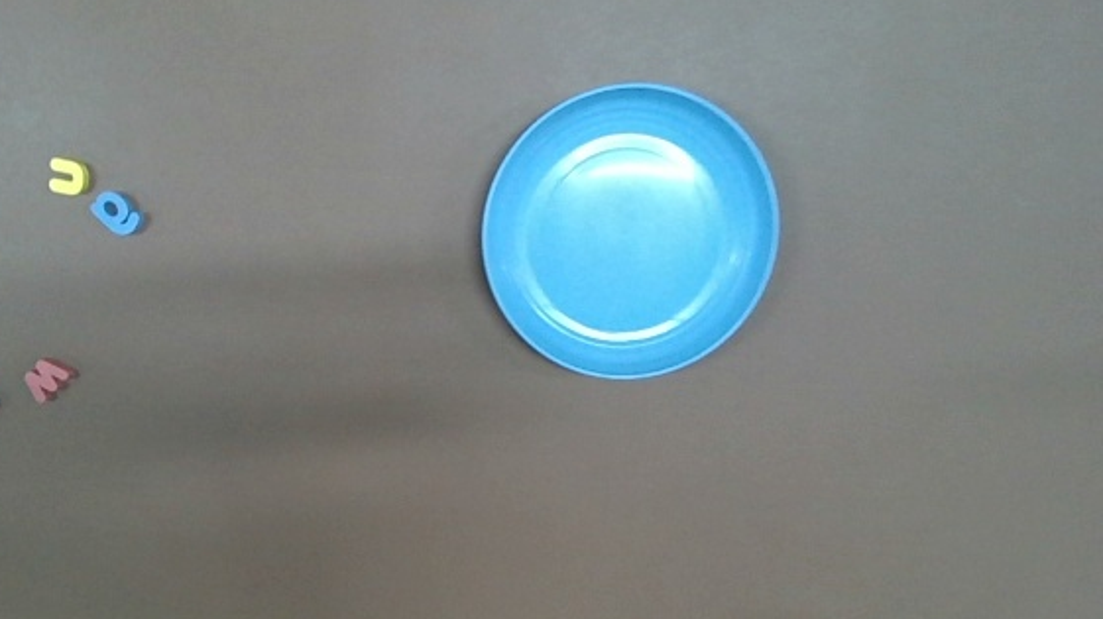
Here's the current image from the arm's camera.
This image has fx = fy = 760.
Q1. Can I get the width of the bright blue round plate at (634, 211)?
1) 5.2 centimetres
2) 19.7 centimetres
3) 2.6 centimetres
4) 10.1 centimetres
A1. 2

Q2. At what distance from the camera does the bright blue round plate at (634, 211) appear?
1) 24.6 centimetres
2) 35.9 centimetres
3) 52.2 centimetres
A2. 3

